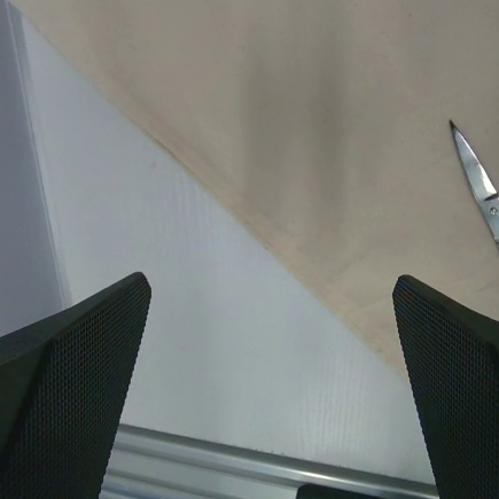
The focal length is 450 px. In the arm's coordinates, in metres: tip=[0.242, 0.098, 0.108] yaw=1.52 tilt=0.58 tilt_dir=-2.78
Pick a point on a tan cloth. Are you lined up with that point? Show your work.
Tan cloth: at (303, 77)
Spot straight below the gripper: (317, 209)
Offset right in the picture ≈ -0.009 m
Offset up in the picture ≈ 0.066 m
Picture right, in the arm's axes = (cos(yaw), sin(yaw)) = (cos(1.52), sin(1.52)) = (0.051, 0.999)
Picture up, in the arm's axes = (-sin(yaw), cos(yaw)) = (-0.999, 0.051)
Move = offset right · picture right + offset up · picture up = -0.009 · (0.051, 0.999) + 0.066 · (-0.999, 0.051) = (-0.066, -0.006) m
New position = tip + move = (0.242, 0.098) + (-0.066, -0.006) = (0.176, 0.092) m
Distance to move = √((-0.066)² + (-0.006)²) = 0.066 m
Lined up (within 0.02 m)? 0.066 ≥ 0.02, so no
